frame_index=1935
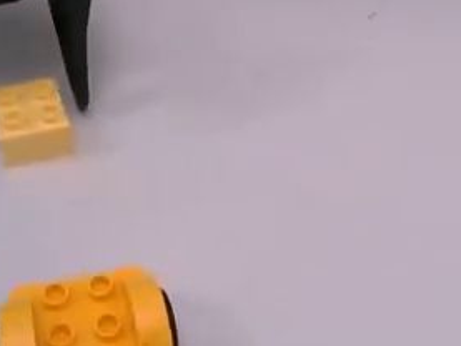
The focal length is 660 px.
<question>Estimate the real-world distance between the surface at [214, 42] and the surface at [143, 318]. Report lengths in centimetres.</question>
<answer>about 19.9 cm</answer>
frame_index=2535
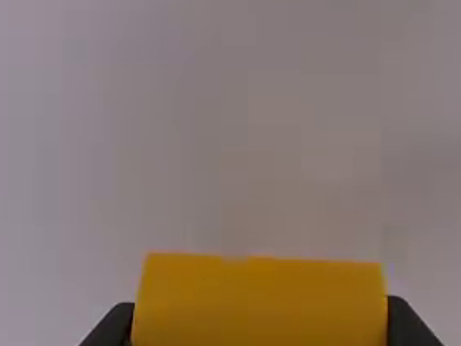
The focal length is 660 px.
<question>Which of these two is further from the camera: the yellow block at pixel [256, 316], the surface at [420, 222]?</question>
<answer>the surface at [420, 222]</answer>
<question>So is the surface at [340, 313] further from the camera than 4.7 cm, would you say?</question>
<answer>yes</answer>
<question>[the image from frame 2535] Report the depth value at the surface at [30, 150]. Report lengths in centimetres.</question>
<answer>about 12.3 cm</answer>
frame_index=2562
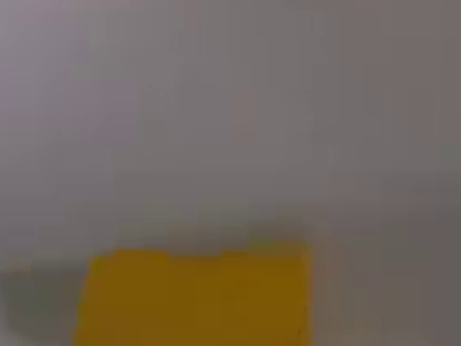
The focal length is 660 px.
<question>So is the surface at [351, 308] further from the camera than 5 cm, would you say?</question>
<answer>yes</answer>
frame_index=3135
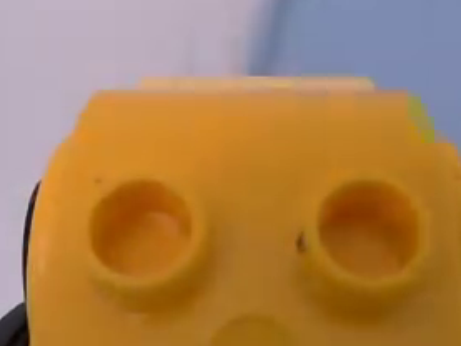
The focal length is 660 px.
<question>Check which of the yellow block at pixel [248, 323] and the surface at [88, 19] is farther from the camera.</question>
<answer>the surface at [88, 19]</answer>
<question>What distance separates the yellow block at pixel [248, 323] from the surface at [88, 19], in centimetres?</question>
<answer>about 15.5 cm</answer>
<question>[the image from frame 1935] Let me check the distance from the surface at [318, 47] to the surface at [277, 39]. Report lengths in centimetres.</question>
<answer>about 2.6 cm</answer>
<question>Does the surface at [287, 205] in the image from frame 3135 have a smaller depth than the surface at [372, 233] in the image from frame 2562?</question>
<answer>yes</answer>
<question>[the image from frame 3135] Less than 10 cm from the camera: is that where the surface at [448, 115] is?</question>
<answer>no</answer>
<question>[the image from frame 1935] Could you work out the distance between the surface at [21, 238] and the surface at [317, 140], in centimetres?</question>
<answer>about 15.1 cm</answer>
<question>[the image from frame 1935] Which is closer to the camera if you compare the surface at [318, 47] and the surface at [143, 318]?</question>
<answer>the surface at [143, 318]</answer>
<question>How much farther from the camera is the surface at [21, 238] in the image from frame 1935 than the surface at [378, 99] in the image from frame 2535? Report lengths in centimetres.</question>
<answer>16.4 cm</answer>
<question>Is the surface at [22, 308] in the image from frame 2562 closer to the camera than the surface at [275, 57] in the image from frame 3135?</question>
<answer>yes</answer>
